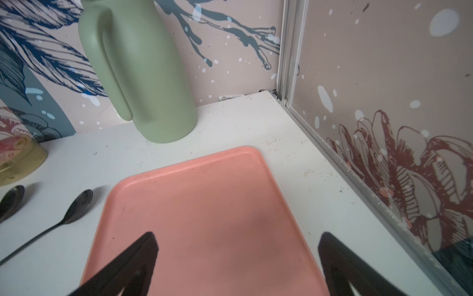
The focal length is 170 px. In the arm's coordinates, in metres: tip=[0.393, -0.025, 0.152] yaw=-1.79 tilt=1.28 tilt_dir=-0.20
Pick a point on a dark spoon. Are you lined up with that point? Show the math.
Dark spoon: at (79, 206)
Going straight down, the gripper lands at: (243, 289)
Offset right in the picture ≈ -0.262 m
Offset up in the picture ≈ 0.097 m
Picture right, in the arm's axes = (cos(yaw), sin(yaw)) = (cos(-1.79), sin(-1.79)) = (-0.217, -0.976)
Picture up, in the arm's axes = (-sin(yaw), cos(yaw)) = (0.976, -0.217)
Move = offset right · picture right + offset up · picture up = -0.262 · (-0.217, -0.976) + 0.097 · (0.976, -0.217) = (0.152, 0.235) m
Goal = tip + move = (0.393, -0.025) + (0.152, 0.235) = (0.545, 0.210) m
Distance to move = √(0.152² + 0.235²) = 0.280 m
Lined up (within 0.02 m)? 0.280 ≥ 0.02, so no
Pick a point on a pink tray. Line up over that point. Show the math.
Pink tray: at (209, 204)
Going straight down, the gripper lands at: (243, 289)
Offset right in the picture ≈ -0.052 m
Offset up in the picture ≈ 0.102 m
Picture right, in the arm's axes = (cos(yaw), sin(yaw)) = (cos(-1.79), sin(-1.79)) = (-0.217, -0.976)
Picture up, in the arm's axes = (-sin(yaw), cos(yaw)) = (0.976, -0.217)
Move = offset right · picture right + offset up · picture up = -0.052 · (-0.217, -0.976) + 0.102 · (0.976, -0.217) = (0.111, 0.029) m
Goal = tip + move = (0.393, -0.025) + (0.111, 0.029) = (0.504, 0.004) m
Distance to move = √(0.111² + 0.029²) = 0.115 m
Lined up before the move (within 0.02 m)? 0.115 ≥ 0.02, so no
